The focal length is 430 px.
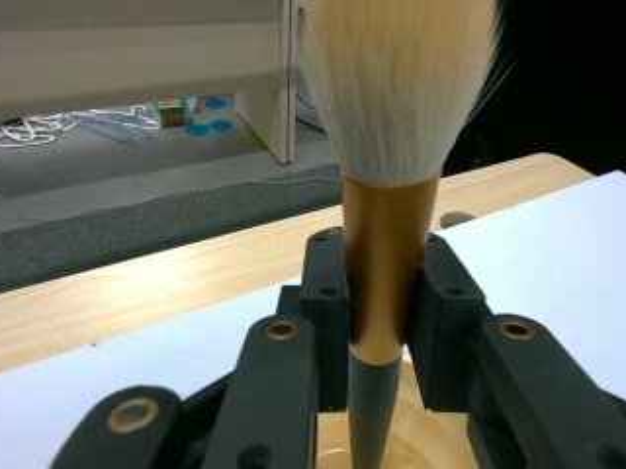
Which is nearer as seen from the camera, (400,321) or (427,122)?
(427,122)

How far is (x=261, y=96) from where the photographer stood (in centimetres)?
179.8

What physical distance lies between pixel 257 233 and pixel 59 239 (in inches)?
47.24

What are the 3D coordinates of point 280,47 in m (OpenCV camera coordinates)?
(-0.112, -0.667, 1.521)

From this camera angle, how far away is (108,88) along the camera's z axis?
133.8 cm

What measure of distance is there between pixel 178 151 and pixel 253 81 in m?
0.488

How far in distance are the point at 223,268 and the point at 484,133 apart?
1.223 m

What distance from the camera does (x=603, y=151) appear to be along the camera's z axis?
100.7 centimetres

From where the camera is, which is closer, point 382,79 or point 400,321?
point 382,79

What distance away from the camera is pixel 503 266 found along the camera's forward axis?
36.5cm

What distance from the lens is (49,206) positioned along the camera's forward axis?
1488mm

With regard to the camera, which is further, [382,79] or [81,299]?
[81,299]

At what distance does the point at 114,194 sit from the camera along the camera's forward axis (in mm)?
1565

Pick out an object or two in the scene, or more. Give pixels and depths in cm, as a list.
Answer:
- makeup brush [392,196]: 7.4 cm

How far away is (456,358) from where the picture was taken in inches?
3.11

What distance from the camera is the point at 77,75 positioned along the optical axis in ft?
4.165

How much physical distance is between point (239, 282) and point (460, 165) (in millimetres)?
1269

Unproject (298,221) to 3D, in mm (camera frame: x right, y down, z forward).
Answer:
(-14, -13, 435)
